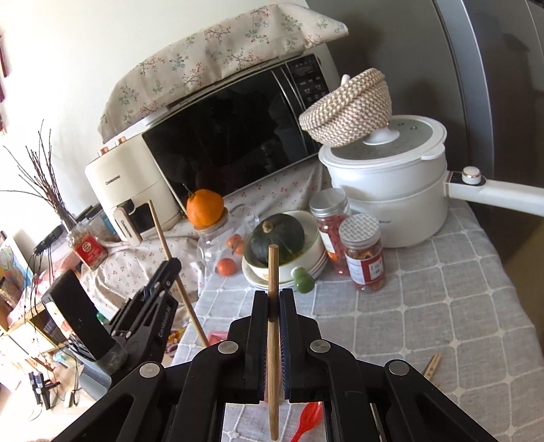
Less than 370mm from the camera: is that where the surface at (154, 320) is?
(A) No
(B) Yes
B
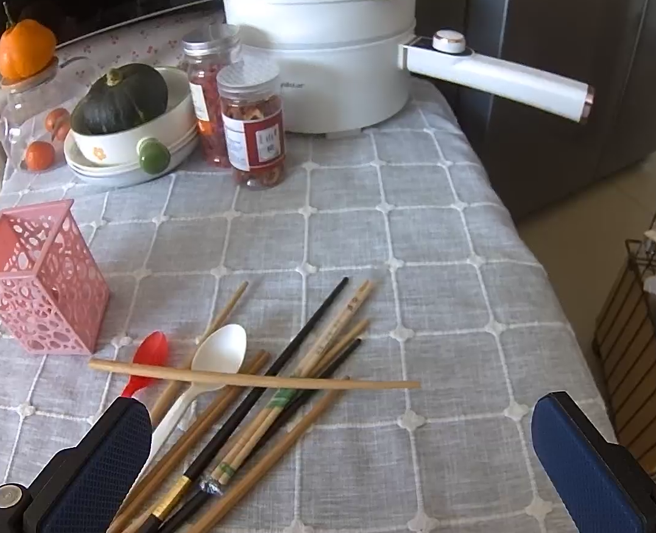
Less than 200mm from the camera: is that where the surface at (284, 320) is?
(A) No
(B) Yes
A
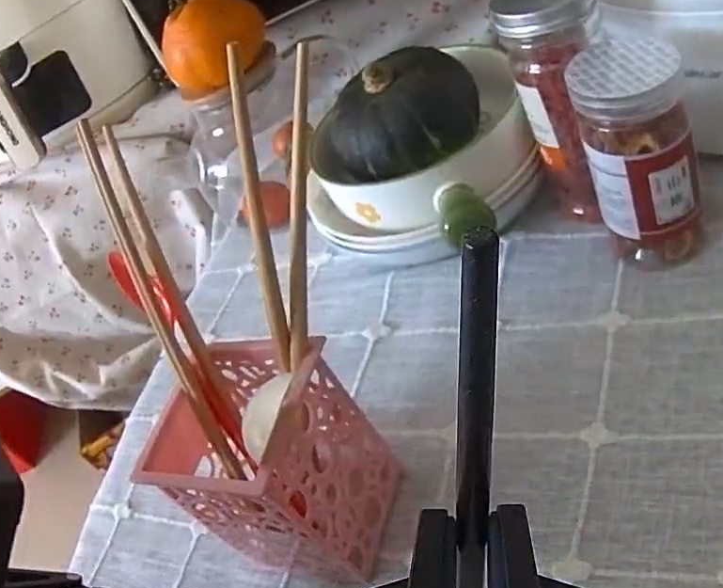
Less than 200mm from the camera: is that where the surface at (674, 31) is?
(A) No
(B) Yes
A
